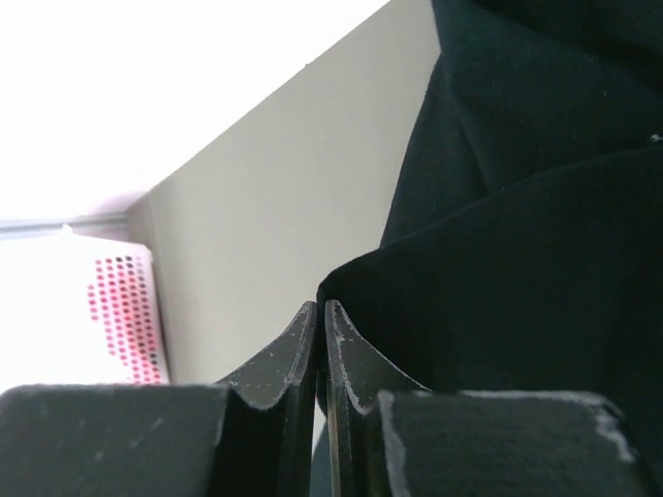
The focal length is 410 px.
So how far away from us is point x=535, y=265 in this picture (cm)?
Approximately 13.1 cm
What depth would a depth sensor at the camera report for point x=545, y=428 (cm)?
Approximately 3.2 cm
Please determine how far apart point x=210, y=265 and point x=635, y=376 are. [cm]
Approximately 36.8 cm
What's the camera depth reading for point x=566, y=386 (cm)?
Approximately 13.1 cm
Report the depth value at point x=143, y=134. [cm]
Approximately 33.9 cm
